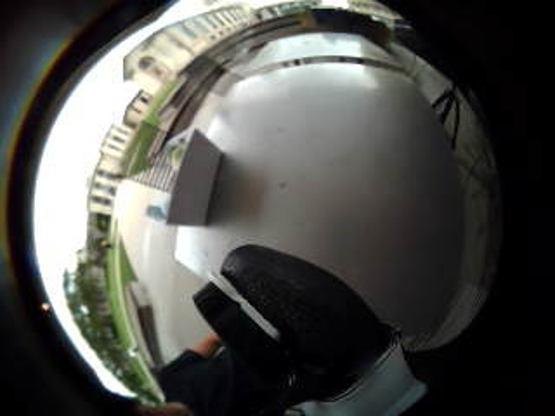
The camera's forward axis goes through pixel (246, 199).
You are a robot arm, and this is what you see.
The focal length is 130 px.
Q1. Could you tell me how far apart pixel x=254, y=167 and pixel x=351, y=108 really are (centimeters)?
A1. Somewhere around 35.8 centimeters.

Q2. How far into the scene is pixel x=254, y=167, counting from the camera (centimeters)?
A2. Around 41.3 centimeters.

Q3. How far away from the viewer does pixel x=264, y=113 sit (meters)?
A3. It's about 0.453 meters away.

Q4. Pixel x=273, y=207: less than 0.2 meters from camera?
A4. no

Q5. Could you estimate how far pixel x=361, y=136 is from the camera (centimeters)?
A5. Depth: 25.8 centimeters.

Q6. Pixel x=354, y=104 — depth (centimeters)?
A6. Somewhere near 27.6 centimeters.

